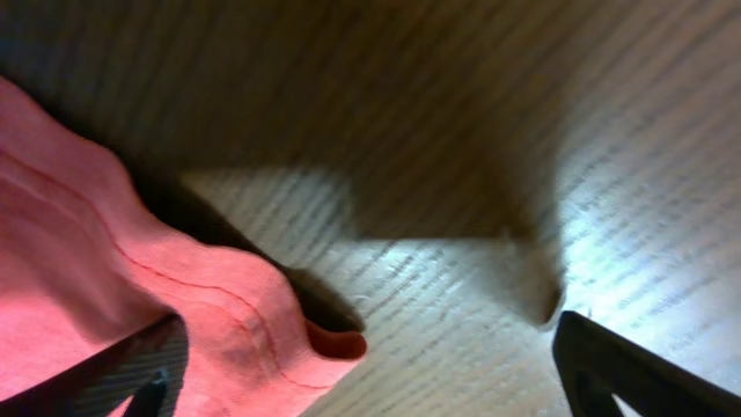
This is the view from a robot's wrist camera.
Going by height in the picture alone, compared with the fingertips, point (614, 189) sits higher.
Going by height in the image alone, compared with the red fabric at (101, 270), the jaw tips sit lower.
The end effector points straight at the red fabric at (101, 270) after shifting 6 centimetres to the left and 2 centimetres up.
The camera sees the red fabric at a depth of 8 centimetres.
